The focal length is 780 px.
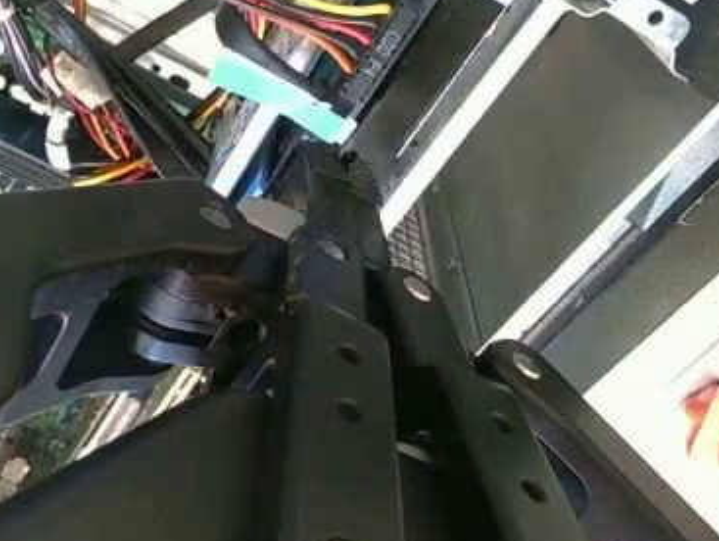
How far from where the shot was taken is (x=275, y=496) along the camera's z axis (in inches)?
2.70

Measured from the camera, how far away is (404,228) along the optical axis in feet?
1.003

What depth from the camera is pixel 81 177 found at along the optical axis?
27.2 centimetres

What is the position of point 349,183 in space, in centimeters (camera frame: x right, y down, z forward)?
(-0.2, -1.7, 14.8)

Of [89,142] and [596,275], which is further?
[89,142]

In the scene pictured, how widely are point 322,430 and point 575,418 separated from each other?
0.164ft

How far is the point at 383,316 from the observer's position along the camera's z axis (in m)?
0.122

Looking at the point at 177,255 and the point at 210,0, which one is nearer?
the point at 177,255

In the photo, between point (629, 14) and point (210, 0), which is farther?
point (210, 0)

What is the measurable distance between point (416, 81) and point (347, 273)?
0.071 metres

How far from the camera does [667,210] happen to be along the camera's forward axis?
0.177 meters

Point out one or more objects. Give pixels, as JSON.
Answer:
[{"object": "black connector among coloured wires", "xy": [384, 42]}]

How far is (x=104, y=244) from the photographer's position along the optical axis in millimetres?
93

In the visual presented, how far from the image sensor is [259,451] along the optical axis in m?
0.078

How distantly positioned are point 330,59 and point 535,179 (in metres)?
0.111

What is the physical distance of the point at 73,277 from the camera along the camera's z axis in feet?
0.287

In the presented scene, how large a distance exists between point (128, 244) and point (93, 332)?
0.015 m

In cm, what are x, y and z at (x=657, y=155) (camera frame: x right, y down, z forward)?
(7.6, -3.0, 20.7)
